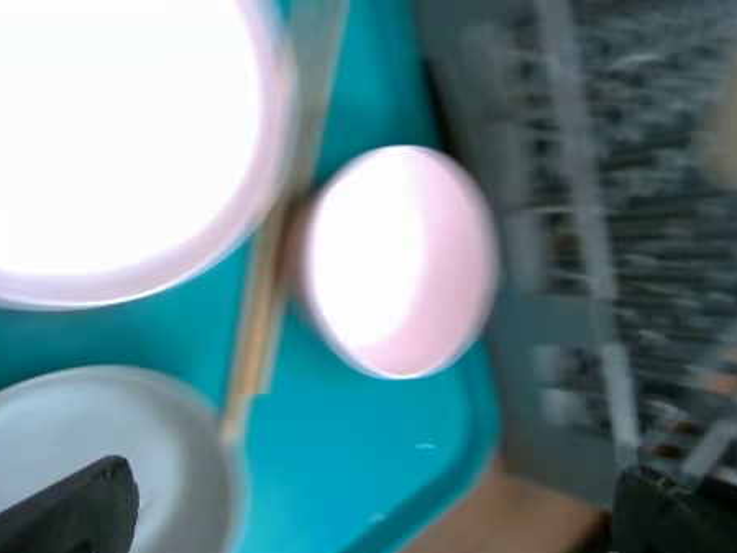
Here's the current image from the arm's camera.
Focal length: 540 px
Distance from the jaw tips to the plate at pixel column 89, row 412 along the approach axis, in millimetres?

About 114 millimetres, forward only.

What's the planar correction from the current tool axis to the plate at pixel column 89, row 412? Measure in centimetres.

You'd move 12.6 centimetres left and 7.5 centimetres down.

